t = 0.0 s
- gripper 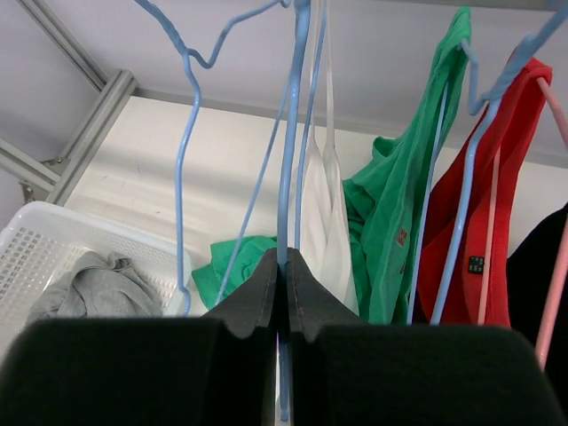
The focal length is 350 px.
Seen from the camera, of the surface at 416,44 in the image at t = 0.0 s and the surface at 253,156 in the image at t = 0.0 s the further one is the surface at 253,156 in the image at t = 0.0 s.
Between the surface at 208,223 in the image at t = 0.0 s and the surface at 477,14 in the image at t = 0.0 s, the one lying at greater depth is the surface at 208,223 in the image at t = 0.0 s.
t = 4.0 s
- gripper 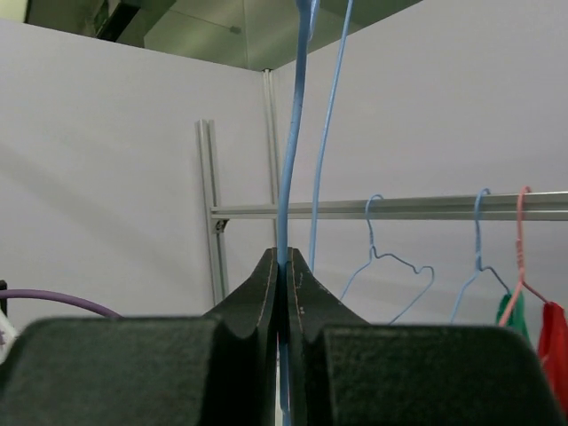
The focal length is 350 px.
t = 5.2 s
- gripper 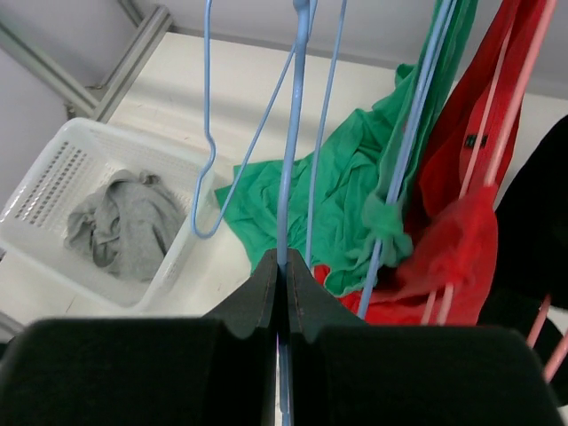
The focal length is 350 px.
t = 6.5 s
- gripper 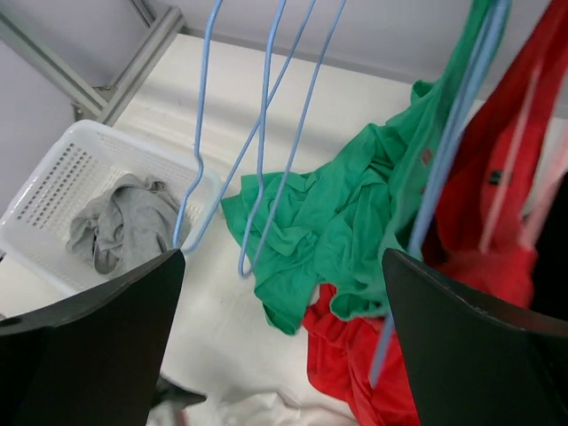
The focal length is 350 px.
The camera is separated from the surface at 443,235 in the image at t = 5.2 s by 195 millimetres.
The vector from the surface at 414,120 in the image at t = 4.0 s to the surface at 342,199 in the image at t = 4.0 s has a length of 275 millimetres.
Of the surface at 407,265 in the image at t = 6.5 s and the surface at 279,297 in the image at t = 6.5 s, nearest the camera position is the surface at 407,265 in the image at t = 6.5 s.
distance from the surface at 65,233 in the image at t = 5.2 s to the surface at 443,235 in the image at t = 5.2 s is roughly 708 millimetres
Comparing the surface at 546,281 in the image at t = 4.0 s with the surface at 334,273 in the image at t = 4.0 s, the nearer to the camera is the surface at 546,281 in the image at t = 4.0 s.
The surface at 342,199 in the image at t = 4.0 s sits 946 millimetres from the camera.
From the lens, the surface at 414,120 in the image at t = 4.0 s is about 769 millimetres away.
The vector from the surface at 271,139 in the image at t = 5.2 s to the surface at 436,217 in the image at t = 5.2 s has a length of 487 millimetres.
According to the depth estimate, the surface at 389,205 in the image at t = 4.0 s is 508 millimetres from the camera.
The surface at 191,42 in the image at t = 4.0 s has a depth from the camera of 2959 millimetres.
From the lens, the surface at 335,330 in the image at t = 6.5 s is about 483 millimetres away.
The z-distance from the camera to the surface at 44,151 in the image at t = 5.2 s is 629 millimetres.
